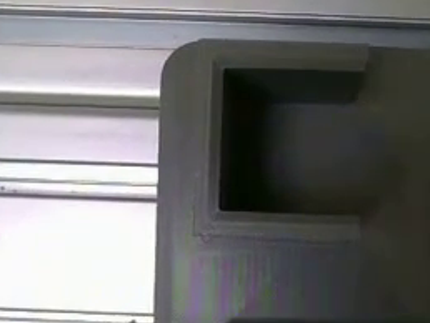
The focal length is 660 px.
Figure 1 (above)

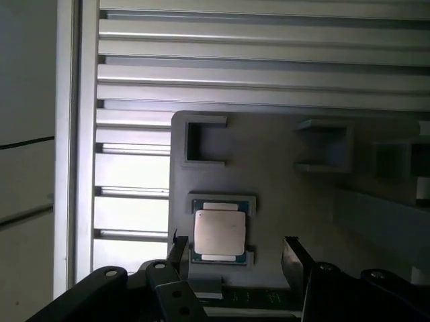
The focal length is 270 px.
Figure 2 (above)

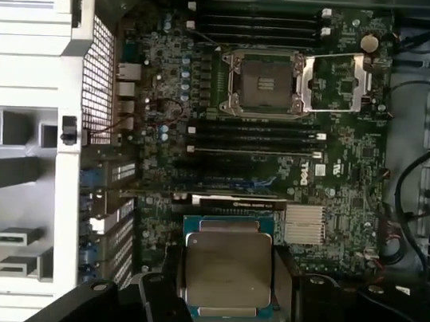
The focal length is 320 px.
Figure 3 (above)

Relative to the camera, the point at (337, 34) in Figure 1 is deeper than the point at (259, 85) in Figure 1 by 1.0 in.
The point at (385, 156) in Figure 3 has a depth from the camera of 14.6 in.
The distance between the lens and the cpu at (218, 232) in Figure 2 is 8.6 in.
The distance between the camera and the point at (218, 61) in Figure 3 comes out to 14.0 in.
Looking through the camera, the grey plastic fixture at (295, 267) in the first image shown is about 6.4 in away.
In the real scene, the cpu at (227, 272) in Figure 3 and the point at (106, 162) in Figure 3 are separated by 5.7 in, point to point.
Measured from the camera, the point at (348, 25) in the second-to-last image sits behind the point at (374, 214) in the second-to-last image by 2.5 in.
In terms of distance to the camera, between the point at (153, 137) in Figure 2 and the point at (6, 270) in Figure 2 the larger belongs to the point at (6, 270) in Figure 2.
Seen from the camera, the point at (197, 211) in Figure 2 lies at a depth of 8.6 in.
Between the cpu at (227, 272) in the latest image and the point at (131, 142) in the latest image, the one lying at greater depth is the point at (131, 142) in the latest image.
